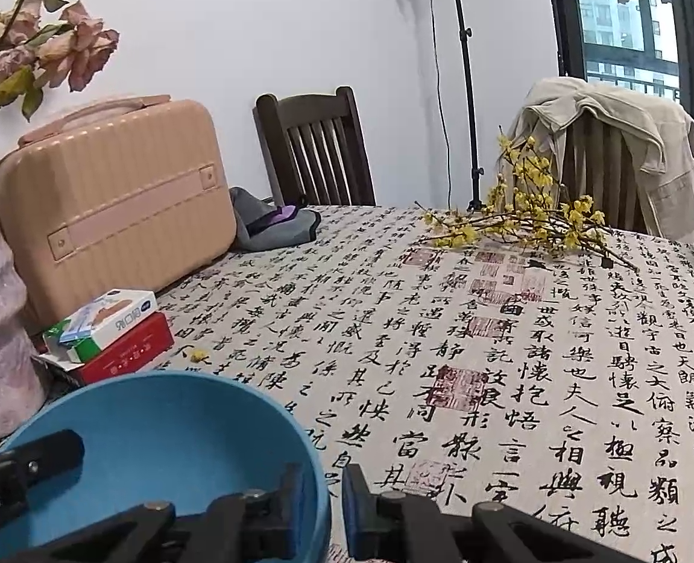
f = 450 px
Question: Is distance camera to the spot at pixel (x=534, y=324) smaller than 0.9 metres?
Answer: yes

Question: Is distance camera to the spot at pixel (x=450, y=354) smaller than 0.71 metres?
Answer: yes

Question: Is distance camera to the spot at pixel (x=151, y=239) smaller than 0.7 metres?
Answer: yes

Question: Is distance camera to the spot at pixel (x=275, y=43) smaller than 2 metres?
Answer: yes

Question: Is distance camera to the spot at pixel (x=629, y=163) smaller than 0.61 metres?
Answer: no

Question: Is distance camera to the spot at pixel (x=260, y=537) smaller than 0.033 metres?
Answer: no

